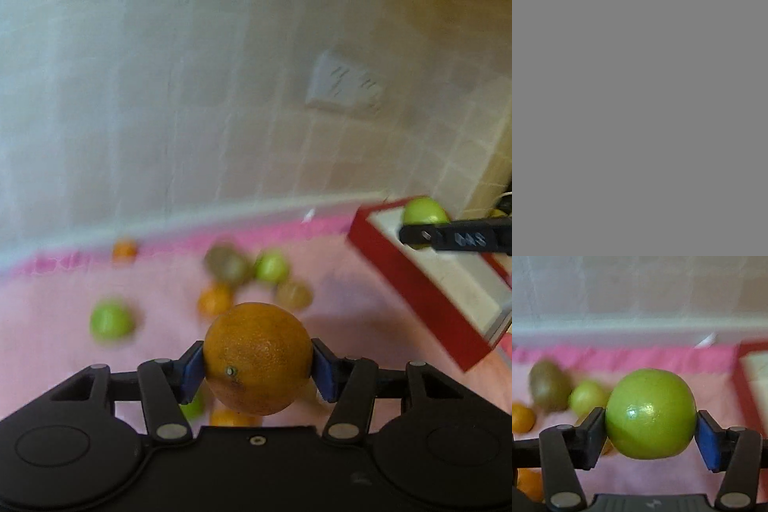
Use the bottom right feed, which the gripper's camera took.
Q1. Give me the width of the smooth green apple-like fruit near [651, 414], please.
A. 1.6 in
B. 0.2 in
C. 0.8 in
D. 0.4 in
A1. A

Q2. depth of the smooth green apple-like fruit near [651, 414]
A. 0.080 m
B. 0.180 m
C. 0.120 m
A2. C

